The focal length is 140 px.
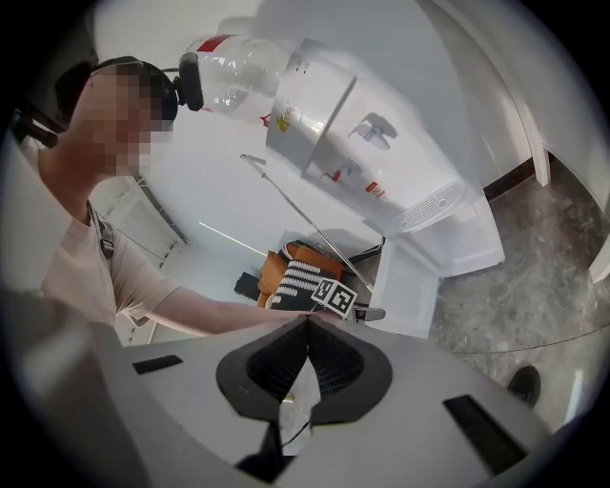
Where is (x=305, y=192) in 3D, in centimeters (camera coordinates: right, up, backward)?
(-1.0, 29.7, -76.1)

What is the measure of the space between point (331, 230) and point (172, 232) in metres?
3.21

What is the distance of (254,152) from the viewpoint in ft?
2.02

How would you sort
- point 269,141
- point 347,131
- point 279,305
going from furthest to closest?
point 279,305 > point 269,141 > point 347,131

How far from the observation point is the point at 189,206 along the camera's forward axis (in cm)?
136.9

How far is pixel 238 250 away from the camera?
212.7 cm

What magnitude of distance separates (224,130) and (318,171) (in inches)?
24.14

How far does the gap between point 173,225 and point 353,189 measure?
3.33 meters

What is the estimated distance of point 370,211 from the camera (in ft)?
1.26

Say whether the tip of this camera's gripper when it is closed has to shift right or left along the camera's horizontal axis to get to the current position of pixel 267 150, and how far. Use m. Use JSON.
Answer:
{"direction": "left", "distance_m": 0.085}

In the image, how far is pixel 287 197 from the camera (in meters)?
0.67

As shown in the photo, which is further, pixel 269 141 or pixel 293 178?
pixel 293 178

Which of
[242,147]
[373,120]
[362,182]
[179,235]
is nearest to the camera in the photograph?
[373,120]

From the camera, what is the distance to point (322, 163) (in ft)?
1.03

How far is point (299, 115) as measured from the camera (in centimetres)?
20.7

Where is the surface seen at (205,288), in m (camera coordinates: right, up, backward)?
(-2.235, -0.927, -2.711)

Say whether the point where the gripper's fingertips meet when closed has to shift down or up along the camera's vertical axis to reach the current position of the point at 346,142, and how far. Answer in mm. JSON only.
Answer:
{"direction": "up", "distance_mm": 269}

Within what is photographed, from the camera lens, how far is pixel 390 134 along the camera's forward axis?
0.21m

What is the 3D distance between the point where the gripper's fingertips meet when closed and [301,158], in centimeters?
30.7

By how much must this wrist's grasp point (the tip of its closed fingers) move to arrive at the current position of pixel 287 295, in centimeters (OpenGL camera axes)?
(-12.0, -26.7, -78.4)

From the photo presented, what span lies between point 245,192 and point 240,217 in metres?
0.39

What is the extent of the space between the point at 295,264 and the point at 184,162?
1.14 meters

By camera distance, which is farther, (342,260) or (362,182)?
(342,260)

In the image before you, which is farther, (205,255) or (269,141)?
(205,255)

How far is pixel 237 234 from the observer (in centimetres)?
160.5

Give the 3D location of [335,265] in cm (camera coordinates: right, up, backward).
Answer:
(22.1, -15.4, -112.6)

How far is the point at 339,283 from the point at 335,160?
28.6 centimetres
